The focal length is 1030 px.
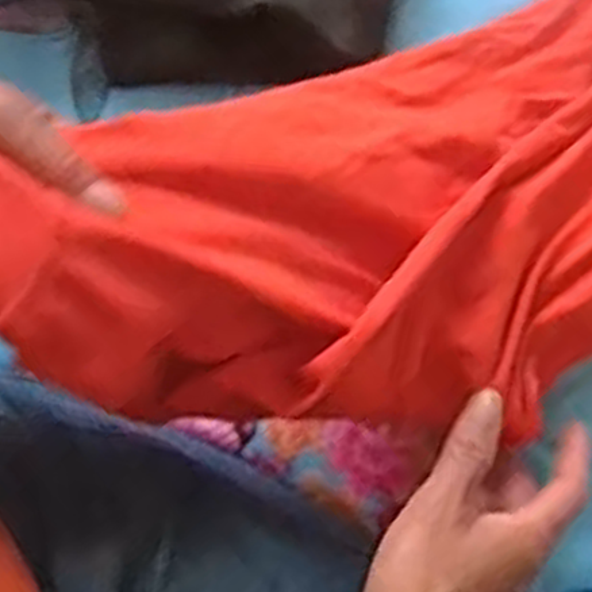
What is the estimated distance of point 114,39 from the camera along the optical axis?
0.542 m

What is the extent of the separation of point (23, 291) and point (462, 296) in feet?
0.648

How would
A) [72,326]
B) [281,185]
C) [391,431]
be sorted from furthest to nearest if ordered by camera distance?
[391,431] > [281,185] > [72,326]

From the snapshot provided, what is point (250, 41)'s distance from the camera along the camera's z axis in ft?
1.778

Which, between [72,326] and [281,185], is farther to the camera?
[281,185]

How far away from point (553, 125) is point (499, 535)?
19.9 centimetres

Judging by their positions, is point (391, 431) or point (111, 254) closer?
point (111, 254)

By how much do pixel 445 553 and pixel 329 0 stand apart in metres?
0.292

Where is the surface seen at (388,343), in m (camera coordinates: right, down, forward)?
(0.043, 0.022, 0.473)

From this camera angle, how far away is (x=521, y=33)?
0.534 metres

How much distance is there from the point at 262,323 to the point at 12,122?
13.0cm

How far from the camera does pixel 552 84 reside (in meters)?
0.525

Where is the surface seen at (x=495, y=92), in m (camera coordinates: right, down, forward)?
(0.104, -0.107, 0.525)

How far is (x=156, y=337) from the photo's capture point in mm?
421

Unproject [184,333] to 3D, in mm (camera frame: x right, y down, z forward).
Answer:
(-45, 15, 431)

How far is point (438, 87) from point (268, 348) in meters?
0.171

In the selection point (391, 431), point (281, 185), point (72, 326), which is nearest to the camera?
point (72, 326)

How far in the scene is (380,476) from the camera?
53.9 centimetres

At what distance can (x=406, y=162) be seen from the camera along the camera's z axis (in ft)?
1.573

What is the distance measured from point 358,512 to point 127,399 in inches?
6.16

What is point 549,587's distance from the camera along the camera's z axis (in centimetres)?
53.3

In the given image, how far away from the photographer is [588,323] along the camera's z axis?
19.56 inches
